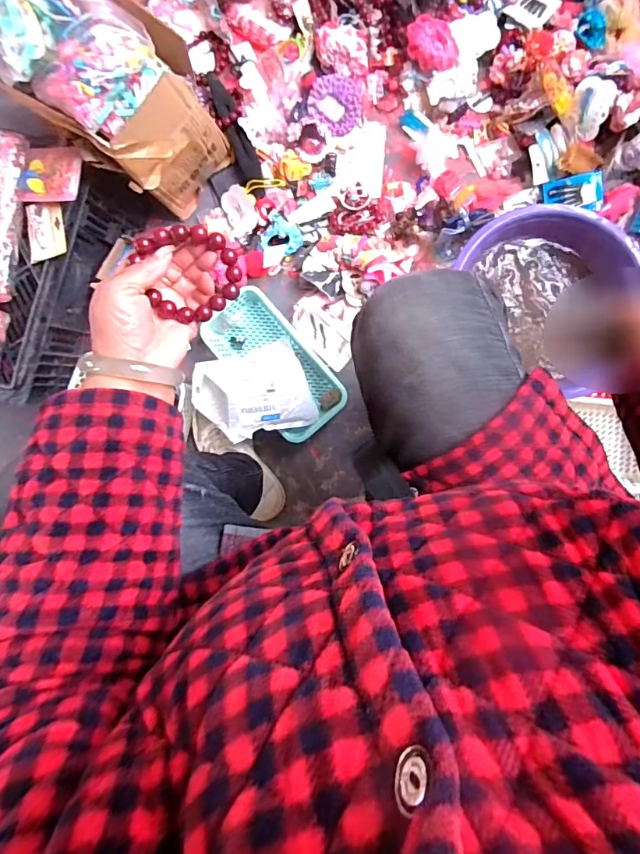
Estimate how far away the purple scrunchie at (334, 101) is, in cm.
81.1
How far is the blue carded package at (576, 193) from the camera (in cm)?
76.0
